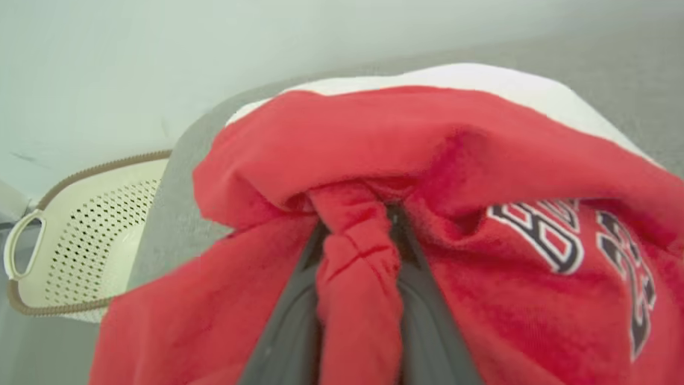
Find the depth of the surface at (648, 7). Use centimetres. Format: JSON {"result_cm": 35.9}
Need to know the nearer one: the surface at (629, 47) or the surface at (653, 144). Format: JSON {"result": "surface at (653, 144)"}
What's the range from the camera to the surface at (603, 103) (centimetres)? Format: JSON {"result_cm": 16.0}
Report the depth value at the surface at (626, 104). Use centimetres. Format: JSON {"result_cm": 15.6}
